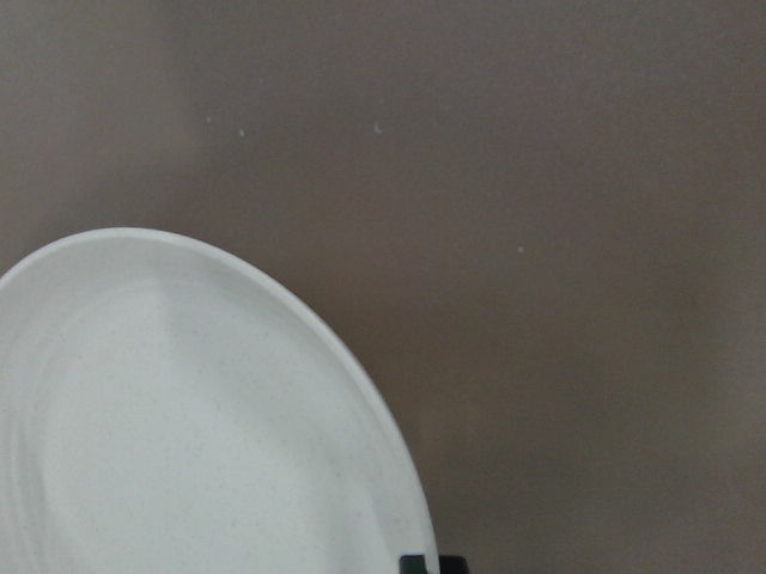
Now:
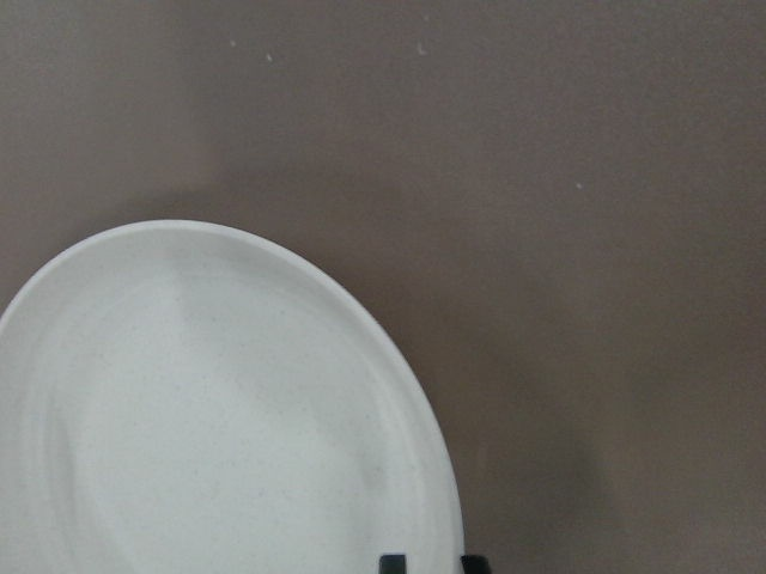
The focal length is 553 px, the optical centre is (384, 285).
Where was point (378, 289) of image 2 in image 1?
[346, 340]
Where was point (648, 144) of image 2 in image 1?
[579, 214]
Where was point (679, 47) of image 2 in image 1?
[603, 130]
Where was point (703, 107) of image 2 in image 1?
[625, 182]
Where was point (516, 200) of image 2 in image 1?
[466, 262]
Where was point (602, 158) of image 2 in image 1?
[540, 226]
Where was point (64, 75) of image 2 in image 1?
[51, 144]
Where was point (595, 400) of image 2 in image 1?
[541, 438]
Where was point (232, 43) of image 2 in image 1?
[207, 118]
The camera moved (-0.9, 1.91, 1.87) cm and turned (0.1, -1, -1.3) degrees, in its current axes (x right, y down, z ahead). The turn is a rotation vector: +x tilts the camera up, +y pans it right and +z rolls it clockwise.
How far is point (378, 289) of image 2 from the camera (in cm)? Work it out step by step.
In image 1: (346, 340)
Lens distortion: small
Corrected for the turn = (346, 340) rotated by (-0.1, 1, 1.3) degrees = (354, 340)
Parallax in y = 340 - 289 = 51 px
Pixels from centre = 340 - 285 = 55 px
Depth = (focal length × move down - pixels from centre × move ahead) / parallax = (553 × 1.91 - 55 × 1.87) / 51 = (1056.23 - 102.85) / 51 = 953.38 / 51 = 18.7 cm
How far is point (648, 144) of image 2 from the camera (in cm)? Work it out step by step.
In image 1: (579, 214)
Lens distortion: small
Corrected for the turn = (579, 214) rotated by (-0.1, 1, 1.3) degrees = (591, 219)
Parallax in y = 219 - 144 = 75 px
Pixels from centre = 219 - 285 = -66 px
Depth = (focal length × move down - pixels from centre × move ahead) / parallax = (553 × 1.91 - (-66) × 1.87) / 75 = (1056.23 - (-123.42)) / 75 = 1179.65 / 75 = 15.7 cm
